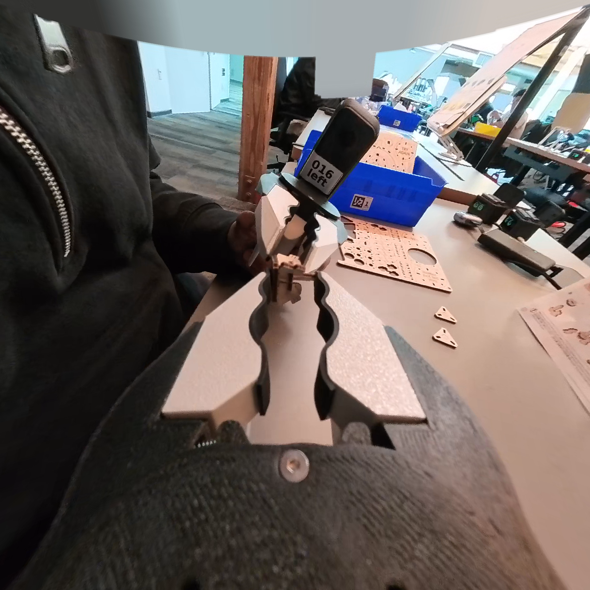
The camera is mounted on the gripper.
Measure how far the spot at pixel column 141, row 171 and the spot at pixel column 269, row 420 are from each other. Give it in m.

0.247

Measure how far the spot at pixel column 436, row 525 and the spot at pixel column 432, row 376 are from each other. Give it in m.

0.038

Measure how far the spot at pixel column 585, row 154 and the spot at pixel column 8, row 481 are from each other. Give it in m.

2.972

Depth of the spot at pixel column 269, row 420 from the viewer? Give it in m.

0.201

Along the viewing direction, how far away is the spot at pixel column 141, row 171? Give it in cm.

22.6

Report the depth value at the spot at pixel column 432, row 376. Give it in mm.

73

